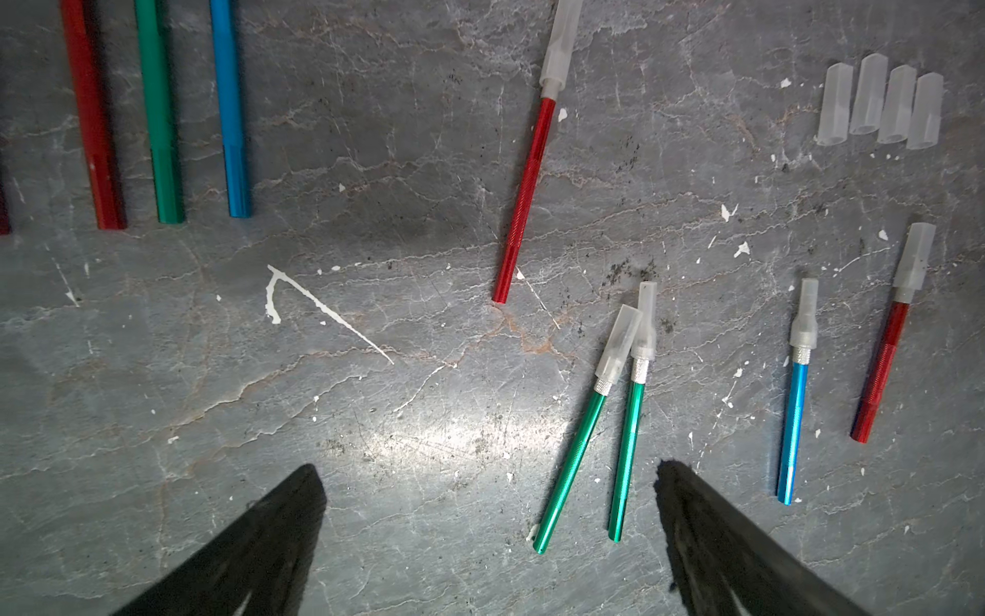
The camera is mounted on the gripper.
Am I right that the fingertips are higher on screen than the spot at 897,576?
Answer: yes
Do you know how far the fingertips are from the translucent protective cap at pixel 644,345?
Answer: 0.128 m
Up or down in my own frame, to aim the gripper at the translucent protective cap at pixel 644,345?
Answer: down
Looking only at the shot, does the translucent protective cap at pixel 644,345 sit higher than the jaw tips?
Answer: yes
